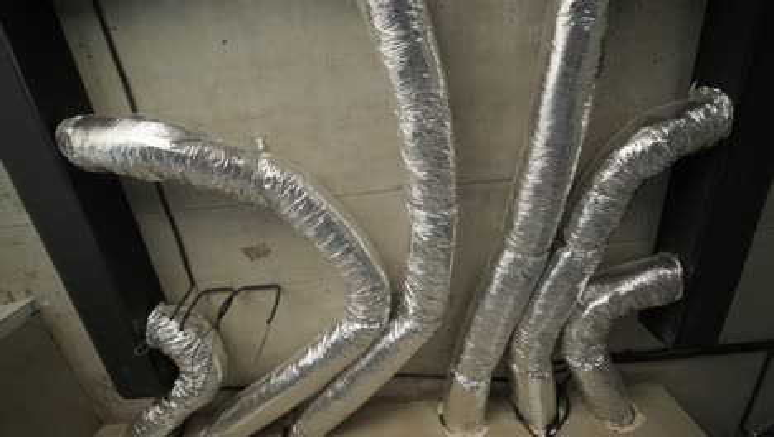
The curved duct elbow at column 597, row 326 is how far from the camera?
5.6 ft

